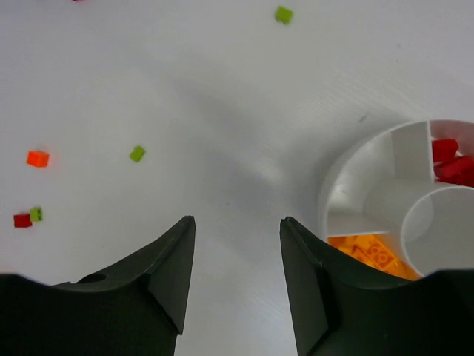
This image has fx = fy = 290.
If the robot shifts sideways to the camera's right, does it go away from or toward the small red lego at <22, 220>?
away from
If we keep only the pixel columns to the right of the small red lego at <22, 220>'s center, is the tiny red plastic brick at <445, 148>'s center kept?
yes
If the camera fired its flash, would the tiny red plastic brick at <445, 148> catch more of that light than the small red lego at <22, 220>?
yes
